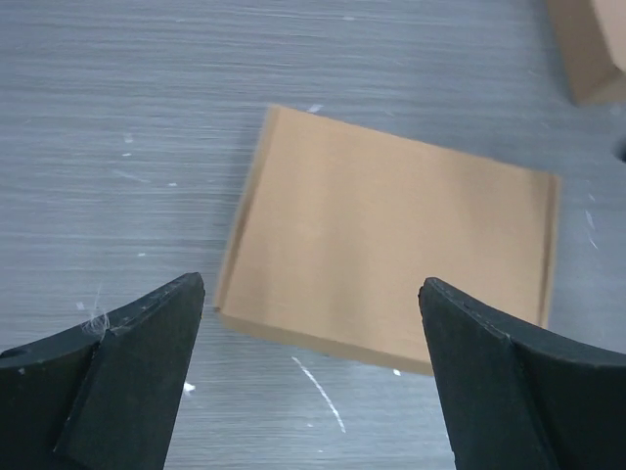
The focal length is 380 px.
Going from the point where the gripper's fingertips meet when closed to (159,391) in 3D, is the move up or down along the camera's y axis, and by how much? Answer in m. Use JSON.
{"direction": "down", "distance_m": 0.028}

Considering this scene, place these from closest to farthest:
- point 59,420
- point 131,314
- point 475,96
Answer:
1. point 59,420
2. point 131,314
3. point 475,96

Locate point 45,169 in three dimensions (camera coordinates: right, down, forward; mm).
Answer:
(-259, -65, 365)

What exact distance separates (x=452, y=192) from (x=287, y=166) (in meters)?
0.141

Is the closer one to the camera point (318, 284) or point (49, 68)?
point (318, 284)

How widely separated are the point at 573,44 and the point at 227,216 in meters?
0.415

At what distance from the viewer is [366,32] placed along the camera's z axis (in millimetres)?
424

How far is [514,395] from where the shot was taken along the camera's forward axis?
0.079m

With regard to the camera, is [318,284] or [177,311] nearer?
[177,311]

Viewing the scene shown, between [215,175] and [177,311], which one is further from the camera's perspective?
[215,175]

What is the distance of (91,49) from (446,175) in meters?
0.381

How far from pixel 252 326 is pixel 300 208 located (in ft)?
0.336

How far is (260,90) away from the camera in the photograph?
399 millimetres

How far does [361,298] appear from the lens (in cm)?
29.9

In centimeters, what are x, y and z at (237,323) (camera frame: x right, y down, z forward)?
(-6.2, 7.0, 31.0)

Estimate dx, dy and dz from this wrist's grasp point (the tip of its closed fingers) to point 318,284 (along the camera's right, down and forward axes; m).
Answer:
(0.006, 0.020, 0.150)

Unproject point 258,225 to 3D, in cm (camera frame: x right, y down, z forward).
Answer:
(-4.4, -0.9, 30.5)

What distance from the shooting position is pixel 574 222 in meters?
0.394

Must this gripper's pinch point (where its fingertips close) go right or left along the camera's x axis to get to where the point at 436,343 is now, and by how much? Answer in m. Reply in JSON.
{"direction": "right", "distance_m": 0.044}

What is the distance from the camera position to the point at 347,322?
0.294m

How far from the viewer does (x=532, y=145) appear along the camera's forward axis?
1.343 ft

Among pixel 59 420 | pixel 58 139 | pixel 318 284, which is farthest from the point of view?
pixel 58 139

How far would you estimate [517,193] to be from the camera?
12.94 inches

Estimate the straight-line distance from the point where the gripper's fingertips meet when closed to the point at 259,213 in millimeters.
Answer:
167

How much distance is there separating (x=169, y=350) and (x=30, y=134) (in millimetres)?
371

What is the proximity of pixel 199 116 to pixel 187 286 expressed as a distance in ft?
0.983

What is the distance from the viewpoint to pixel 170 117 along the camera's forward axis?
38.6cm
